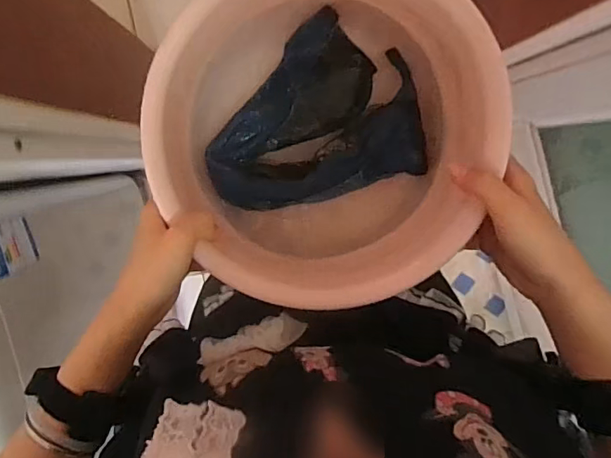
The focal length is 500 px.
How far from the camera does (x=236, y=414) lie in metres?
0.280

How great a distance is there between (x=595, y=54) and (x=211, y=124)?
1.959 ft

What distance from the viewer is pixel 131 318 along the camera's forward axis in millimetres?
334

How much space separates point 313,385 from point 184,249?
0.125m

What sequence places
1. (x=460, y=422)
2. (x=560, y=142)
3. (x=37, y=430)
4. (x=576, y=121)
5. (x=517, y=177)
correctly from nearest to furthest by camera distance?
(x=460, y=422) < (x=37, y=430) < (x=517, y=177) < (x=576, y=121) < (x=560, y=142)

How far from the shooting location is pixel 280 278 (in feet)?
1.254

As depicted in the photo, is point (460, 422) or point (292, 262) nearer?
point (460, 422)

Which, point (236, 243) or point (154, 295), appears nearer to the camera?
point (154, 295)

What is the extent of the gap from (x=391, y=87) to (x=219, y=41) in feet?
0.479

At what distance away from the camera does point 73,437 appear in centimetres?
32.5

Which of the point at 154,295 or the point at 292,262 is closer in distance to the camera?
the point at 154,295

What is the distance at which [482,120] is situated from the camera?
372 mm

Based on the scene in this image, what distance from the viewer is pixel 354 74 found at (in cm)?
41.1

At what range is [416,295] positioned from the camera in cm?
51.1

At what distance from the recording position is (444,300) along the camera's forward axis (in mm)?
507

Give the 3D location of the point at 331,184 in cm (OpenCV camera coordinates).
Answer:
(2.0, -3.7, 42.1)

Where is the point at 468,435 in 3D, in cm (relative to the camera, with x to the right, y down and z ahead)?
(8.4, 10.9, 28.0)

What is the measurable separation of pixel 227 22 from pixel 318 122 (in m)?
0.108

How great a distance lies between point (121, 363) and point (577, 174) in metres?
1.201

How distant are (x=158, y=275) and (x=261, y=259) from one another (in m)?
0.093

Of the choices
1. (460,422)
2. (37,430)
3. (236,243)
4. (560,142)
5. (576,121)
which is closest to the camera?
(460,422)

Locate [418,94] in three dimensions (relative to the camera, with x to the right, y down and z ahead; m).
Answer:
(0.091, -0.111, 0.426)

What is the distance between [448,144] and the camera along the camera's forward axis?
0.417 meters
